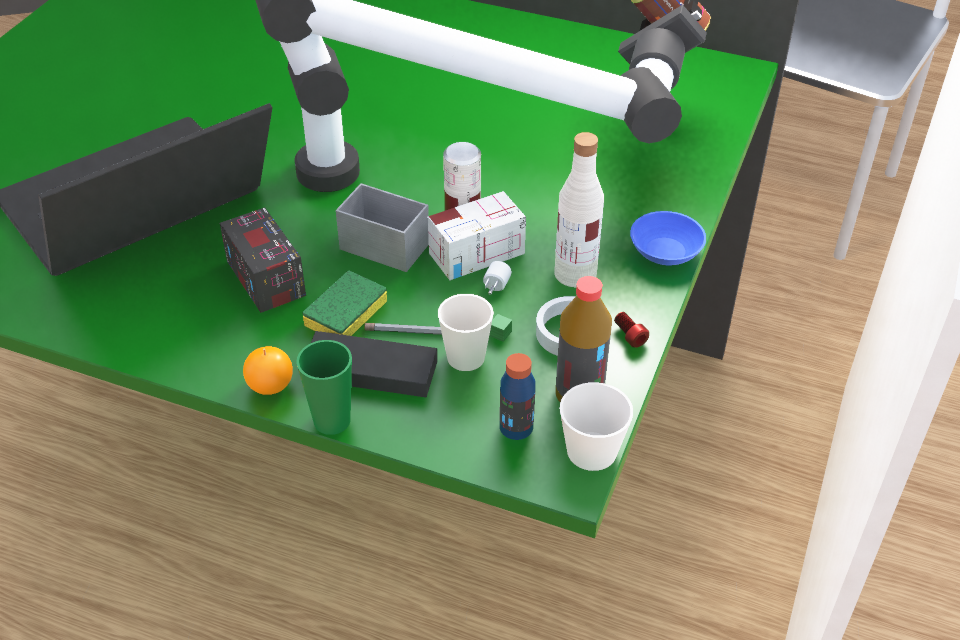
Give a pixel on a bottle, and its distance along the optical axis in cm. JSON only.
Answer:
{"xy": [583, 338], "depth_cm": 140.1}

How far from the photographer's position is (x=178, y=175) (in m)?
1.633

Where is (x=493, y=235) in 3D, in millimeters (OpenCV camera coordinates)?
(19, -118, 1648)

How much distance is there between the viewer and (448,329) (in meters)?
1.482

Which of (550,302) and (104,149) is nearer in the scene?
(550,302)

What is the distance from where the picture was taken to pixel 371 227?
1.649 metres

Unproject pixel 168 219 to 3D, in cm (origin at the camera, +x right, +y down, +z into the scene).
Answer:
(-45.4, -14.6, 172.3)

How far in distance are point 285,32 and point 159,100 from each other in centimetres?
46.4

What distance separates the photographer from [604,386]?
1.418 m

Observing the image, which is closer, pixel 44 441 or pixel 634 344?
pixel 634 344

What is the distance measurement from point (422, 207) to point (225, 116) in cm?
46.9

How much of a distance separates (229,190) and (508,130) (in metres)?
0.464

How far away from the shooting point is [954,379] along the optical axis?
2.547 meters

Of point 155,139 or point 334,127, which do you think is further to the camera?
point 155,139

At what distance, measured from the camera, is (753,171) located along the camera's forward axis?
7.330 feet

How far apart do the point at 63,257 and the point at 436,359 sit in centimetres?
54.6

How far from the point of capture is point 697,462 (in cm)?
238.3

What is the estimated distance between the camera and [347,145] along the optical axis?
1.833 metres

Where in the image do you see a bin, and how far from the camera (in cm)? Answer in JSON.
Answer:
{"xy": [380, 236], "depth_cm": 165.2}
